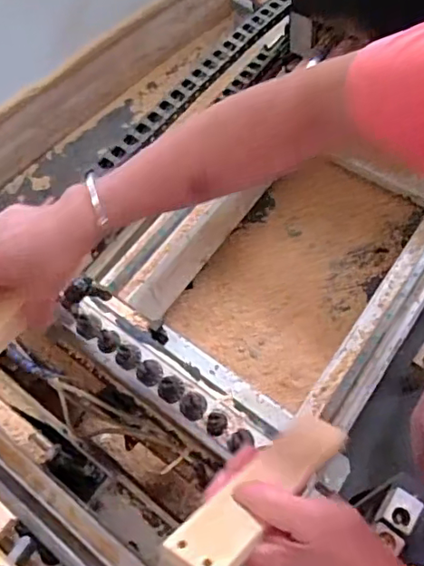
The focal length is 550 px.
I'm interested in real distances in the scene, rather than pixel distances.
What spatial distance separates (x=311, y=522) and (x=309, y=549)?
0.055 ft

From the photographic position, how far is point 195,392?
0.625 metres

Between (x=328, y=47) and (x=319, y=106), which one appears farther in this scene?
(x=328, y=47)

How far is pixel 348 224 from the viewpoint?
1.585 metres

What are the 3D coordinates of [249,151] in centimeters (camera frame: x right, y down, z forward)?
(2.9, -10.1, 41.1)

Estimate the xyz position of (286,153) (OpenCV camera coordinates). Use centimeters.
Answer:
(5.8, -10.0, 41.2)

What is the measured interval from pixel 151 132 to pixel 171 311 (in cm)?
48.1

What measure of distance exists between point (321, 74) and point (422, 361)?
0.956 metres

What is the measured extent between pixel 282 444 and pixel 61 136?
1555 millimetres

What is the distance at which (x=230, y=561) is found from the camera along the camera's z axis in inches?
13.90

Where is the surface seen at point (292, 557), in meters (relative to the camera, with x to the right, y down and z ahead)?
(0.054, 0.179, 0.376)

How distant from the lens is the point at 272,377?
56.19 inches

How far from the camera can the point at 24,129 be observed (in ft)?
5.504

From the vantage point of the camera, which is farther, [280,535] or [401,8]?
[401,8]

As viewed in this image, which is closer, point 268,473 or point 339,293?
point 268,473

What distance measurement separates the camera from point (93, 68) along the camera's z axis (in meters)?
1.740

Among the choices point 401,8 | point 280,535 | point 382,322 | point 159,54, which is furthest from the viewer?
point 159,54

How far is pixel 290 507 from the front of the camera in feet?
1.245

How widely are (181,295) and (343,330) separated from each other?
44.9cm

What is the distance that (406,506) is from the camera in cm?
47.1

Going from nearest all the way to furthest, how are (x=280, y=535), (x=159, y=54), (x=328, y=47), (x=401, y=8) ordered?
(x=280, y=535) → (x=401, y=8) → (x=328, y=47) → (x=159, y=54)

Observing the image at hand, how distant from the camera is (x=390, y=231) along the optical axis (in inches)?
61.13

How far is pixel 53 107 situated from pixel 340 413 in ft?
4.106
